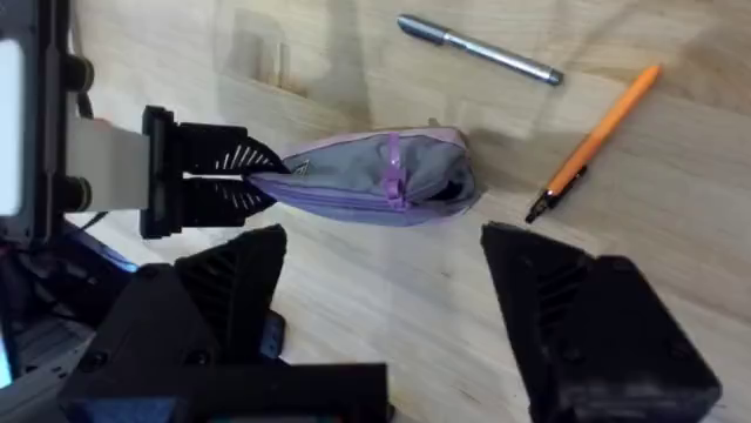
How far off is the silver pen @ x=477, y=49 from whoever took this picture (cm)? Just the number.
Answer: 34.2
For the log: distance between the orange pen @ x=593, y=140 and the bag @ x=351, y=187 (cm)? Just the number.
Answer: 18.5
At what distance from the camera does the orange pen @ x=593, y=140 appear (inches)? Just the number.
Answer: 12.6
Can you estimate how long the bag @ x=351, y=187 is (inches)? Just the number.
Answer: 7.3
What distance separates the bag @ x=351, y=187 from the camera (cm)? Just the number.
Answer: 33.3
